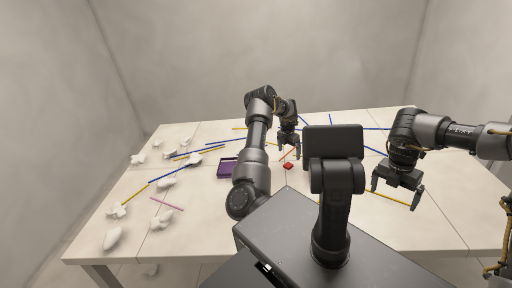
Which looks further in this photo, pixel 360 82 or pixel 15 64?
pixel 360 82

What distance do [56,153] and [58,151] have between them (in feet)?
0.084

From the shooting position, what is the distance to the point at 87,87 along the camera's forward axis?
8.074ft

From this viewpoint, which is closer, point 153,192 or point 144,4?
point 153,192

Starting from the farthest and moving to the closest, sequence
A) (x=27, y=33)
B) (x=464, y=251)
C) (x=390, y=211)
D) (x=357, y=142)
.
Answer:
(x=27, y=33) > (x=390, y=211) > (x=464, y=251) > (x=357, y=142)

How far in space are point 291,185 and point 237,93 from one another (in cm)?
203.1

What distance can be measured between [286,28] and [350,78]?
92.6 centimetres

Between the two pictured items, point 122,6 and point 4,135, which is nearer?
point 4,135

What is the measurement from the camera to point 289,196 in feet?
1.867

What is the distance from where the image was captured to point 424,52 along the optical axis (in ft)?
8.286

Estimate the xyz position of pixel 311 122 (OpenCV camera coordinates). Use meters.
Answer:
(0.375, -0.145, 1.680)

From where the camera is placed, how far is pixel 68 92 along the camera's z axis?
223.3cm

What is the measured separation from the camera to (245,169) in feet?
2.194

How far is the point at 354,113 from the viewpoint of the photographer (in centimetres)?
171.8

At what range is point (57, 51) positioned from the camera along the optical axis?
84.57 inches

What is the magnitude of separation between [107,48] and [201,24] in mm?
1124

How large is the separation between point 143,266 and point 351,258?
5.916 ft

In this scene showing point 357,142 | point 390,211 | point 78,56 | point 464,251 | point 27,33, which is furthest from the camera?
point 78,56

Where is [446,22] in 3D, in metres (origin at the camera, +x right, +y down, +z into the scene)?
(1.666, -1.063, 2.177)

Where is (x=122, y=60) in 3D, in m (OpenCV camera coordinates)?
(-1.533, -0.959, 2.859)

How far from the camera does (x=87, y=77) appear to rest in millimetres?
2470

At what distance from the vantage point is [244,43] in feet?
8.840

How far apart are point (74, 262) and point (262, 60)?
241.2 cm
